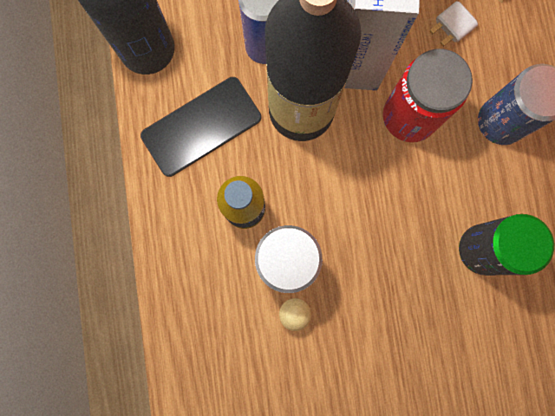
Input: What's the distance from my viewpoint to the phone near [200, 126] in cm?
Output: ~72.3 cm.
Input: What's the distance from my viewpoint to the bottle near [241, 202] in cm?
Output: ~59.8 cm.
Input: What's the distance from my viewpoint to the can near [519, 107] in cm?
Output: ~61.3 cm.
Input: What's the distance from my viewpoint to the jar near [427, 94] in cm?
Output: ~59.2 cm.
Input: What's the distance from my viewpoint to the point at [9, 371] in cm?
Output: ~95.7 cm.
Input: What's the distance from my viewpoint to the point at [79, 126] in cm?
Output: ~139.2 cm.
